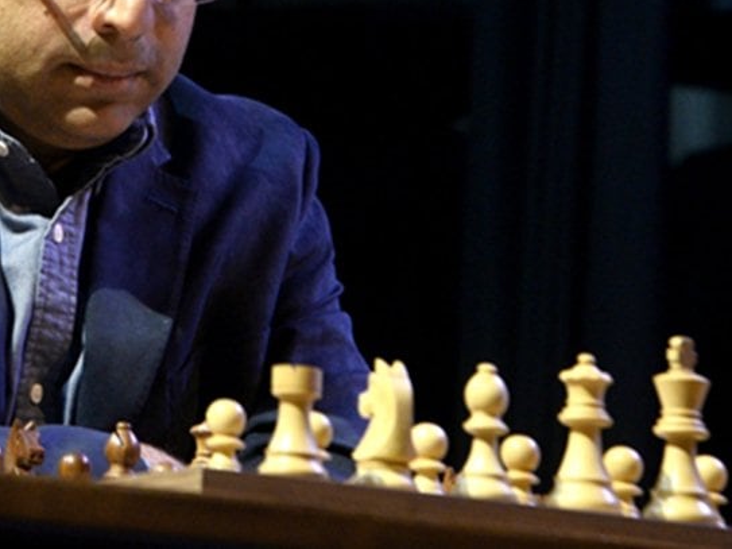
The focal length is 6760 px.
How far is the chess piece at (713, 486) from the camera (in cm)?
339.6
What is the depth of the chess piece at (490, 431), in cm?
332.9
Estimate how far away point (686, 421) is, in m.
3.38
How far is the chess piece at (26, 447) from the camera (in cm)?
340.5
